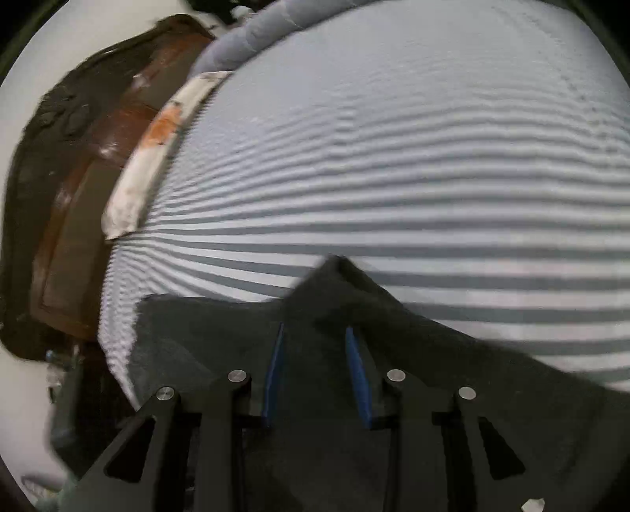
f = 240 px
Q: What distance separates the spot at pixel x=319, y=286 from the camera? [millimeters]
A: It's about 151 mm away.
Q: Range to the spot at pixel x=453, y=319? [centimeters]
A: Estimated at 11.7 cm.
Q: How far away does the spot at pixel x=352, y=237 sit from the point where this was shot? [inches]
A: Its depth is about 6.7 in.
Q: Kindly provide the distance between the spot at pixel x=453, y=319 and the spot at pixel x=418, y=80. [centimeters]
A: My estimate is 23.5 cm.
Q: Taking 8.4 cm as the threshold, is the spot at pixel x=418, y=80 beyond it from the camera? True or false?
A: True.
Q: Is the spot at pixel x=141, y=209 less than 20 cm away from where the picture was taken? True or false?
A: False.
